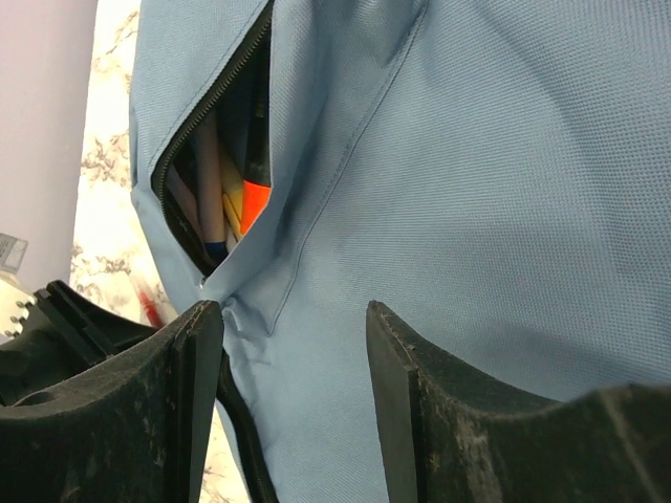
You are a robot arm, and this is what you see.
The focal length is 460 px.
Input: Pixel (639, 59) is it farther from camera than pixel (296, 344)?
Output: No.
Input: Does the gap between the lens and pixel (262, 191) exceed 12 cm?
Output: Yes.
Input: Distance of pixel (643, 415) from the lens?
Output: ~3.3 cm.
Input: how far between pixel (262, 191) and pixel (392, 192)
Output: ~7.1 cm.
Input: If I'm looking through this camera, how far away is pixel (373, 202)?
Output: ~21.5 cm.
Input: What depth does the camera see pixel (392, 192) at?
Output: ~20.7 cm.
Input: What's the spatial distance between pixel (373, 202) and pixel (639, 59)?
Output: ~11.4 cm.
